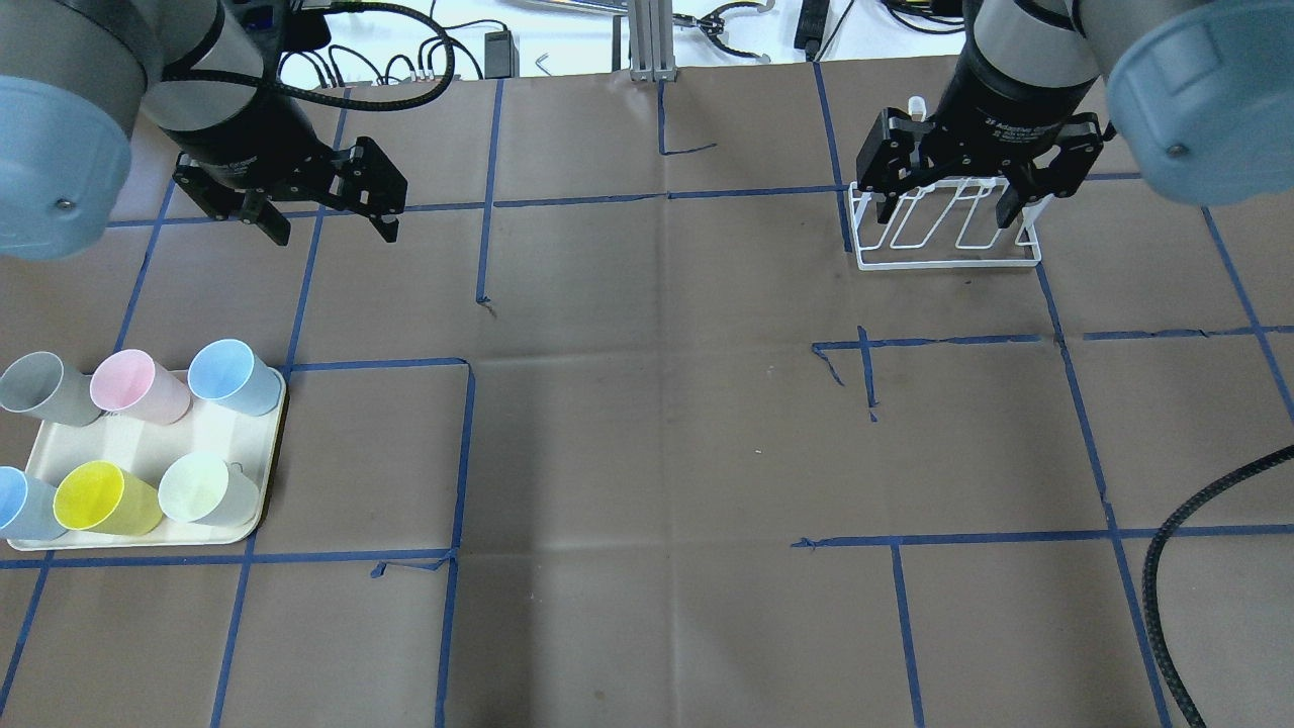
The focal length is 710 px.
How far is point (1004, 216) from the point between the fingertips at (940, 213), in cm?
4.6
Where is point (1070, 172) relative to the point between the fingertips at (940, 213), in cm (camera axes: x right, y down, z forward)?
5.7, -1.2, -7.7
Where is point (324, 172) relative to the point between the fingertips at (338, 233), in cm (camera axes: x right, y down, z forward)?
3.1, -2.5, -9.2
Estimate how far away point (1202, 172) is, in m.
0.260
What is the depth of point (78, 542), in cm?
81.8
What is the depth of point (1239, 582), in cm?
74.0
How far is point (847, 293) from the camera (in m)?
0.905
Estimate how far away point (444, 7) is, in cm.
128.3
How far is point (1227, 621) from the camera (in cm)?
72.8
